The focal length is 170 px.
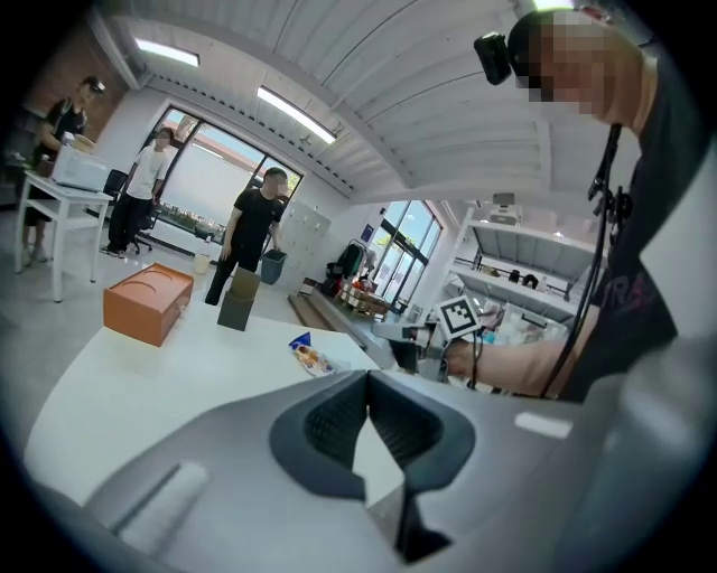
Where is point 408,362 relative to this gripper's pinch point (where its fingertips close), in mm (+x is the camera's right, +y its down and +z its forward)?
(83, 98, 210)

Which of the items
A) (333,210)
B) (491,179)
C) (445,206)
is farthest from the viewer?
(445,206)

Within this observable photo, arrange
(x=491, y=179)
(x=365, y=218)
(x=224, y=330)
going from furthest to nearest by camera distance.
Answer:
(x=365, y=218)
(x=491, y=179)
(x=224, y=330)

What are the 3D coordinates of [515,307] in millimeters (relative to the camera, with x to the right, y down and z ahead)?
(977, 130, 869)

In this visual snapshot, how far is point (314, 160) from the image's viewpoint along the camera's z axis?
10.088 feet

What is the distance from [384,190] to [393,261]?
2.954m

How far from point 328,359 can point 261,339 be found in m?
0.210

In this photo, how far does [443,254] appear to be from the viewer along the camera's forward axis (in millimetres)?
6333

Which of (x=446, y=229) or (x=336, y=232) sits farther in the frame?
(x=446, y=229)

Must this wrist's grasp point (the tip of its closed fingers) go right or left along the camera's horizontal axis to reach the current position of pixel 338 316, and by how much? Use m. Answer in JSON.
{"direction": "left", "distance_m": 0.446}

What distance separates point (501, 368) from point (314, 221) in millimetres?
3595

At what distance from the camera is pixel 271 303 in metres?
2.638

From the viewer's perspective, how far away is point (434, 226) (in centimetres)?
625.2

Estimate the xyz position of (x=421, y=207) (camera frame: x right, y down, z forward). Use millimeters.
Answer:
(2159, -2945, 5758)

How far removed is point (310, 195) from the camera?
136.07 inches

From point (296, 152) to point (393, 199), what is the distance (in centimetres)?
225.4

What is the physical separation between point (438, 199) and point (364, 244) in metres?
2.606

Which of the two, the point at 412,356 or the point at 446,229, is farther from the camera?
the point at 446,229

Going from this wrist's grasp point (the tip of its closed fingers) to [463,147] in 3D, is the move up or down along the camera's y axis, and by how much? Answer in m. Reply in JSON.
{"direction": "up", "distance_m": 1.658}

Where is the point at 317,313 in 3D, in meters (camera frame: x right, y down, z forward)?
(-0.795, 0.471, 2.873)

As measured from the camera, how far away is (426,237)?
615.6 centimetres

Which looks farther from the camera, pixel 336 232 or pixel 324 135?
pixel 336 232

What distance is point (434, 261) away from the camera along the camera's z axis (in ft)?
21.235

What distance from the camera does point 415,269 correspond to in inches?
240.22

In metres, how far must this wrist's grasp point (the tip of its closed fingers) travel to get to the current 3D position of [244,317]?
0.478

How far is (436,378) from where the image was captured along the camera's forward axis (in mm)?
265

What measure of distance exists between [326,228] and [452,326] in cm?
358.3
